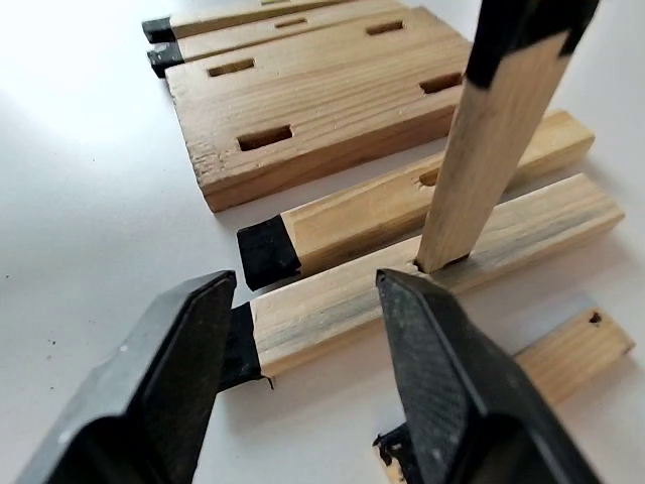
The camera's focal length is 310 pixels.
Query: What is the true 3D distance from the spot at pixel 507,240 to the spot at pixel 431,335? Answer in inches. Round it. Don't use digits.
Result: five inches
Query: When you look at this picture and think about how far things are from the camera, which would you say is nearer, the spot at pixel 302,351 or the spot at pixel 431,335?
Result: the spot at pixel 431,335
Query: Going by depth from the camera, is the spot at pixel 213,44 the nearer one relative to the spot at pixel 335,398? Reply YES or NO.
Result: NO
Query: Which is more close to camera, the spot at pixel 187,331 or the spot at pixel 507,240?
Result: the spot at pixel 187,331
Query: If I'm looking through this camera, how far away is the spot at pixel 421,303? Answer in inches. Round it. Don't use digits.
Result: three inches
